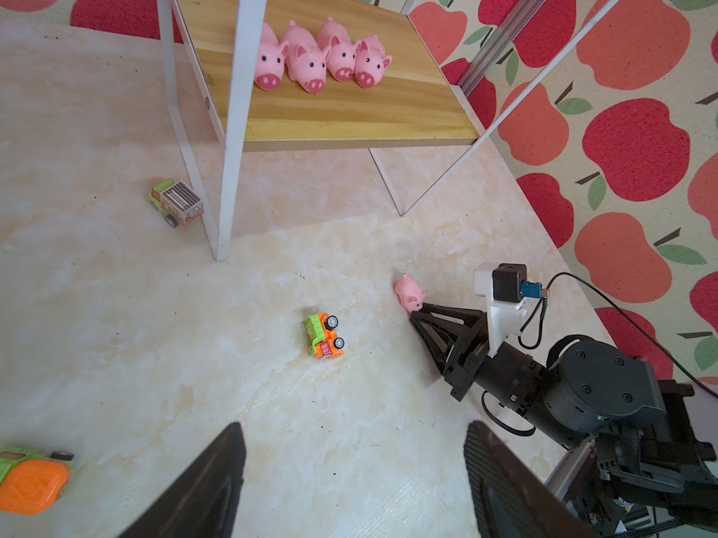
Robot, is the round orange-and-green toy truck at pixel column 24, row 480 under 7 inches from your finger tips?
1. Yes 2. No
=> 2. No
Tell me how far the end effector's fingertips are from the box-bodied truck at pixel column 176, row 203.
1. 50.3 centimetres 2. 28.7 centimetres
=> 2. 28.7 centimetres
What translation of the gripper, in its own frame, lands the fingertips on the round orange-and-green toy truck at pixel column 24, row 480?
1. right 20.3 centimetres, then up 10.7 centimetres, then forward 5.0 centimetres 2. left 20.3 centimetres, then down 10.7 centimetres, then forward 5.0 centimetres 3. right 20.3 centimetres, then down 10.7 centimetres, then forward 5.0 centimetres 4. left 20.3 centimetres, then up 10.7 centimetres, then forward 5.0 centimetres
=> 2. left 20.3 centimetres, then down 10.7 centimetres, then forward 5.0 centimetres
